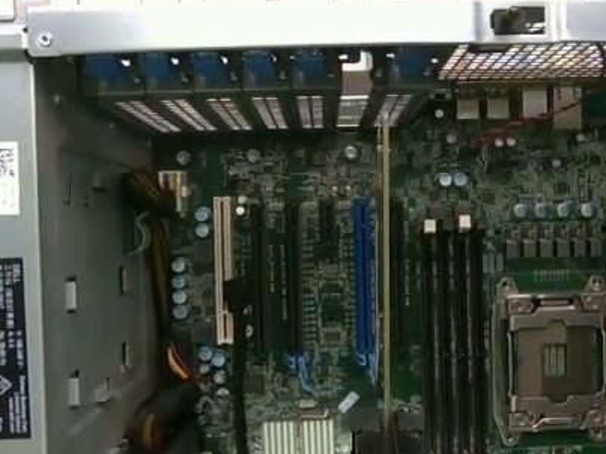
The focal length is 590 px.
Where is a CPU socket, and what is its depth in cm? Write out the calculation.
Location: (552, 360)
Edges: (551, 294), (555, 430)
Apparent size = √((555 - 551)² + (430 - 294)²) = 136 px
Actual size ≈ 8.3 cm
Depth = focal length × actual size / apparent size = 590 × 8.3 / 136 = 36.0 cm
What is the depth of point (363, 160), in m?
0.36
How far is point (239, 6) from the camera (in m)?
0.20
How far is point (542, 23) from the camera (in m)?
0.21
